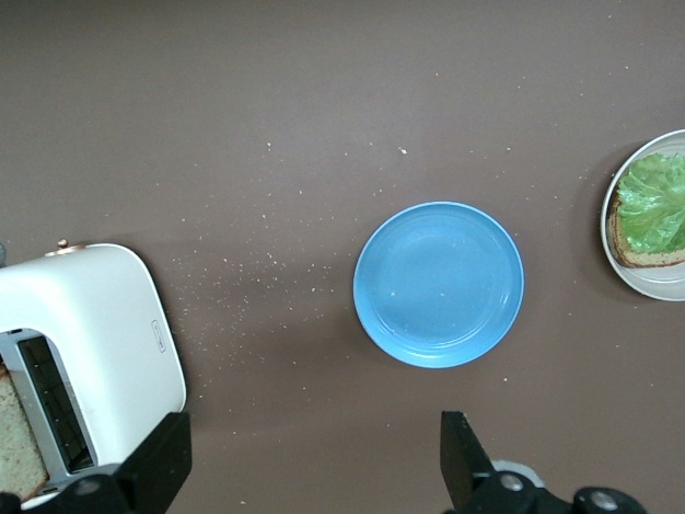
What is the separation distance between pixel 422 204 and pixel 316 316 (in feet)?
0.604

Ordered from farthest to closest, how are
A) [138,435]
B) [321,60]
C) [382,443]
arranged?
[382,443] → [321,60] → [138,435]

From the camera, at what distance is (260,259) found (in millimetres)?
507

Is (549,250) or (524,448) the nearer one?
(549,250)

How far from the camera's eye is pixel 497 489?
10.1 cm

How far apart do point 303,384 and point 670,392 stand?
474mm

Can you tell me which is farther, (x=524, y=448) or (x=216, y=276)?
(x=524, y=448)

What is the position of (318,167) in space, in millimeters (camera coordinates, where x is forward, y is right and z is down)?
(492, -27, -104)

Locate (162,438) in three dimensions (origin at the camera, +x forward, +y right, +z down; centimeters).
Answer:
(12.8, -5.5, 5.5)

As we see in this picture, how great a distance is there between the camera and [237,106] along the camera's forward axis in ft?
1.575

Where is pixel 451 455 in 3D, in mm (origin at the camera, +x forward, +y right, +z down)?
(133, 35, 63)

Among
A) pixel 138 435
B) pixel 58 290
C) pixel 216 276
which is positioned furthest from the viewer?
pixel 216 276

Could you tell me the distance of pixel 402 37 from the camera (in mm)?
472

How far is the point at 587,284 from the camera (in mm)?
518

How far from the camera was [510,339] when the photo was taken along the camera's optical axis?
0.528 m

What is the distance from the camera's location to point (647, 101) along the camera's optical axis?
1.592ft

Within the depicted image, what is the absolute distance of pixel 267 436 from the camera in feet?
1.780

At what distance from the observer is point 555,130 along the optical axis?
489mm

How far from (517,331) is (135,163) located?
0.501 m

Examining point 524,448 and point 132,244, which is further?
point 524,448

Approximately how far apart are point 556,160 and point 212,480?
23.15 inches

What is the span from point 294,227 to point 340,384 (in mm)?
205

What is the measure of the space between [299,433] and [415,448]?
0.500 feet
